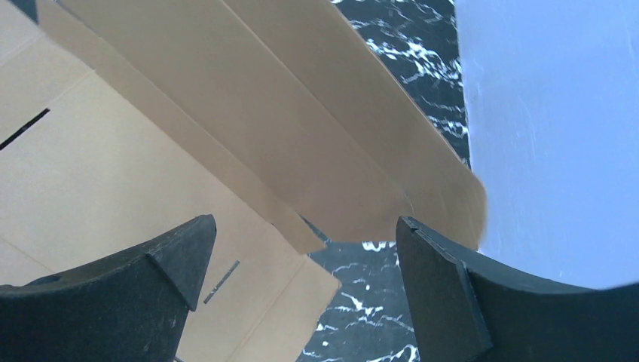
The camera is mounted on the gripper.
| measured depth of point x=240, y=348 | 38.2 centimetres |
| point x=59, y=288 depth value | 6.6 centimetres |
| estimated depth of point x=600, y=164 | 36.7 centimetres |
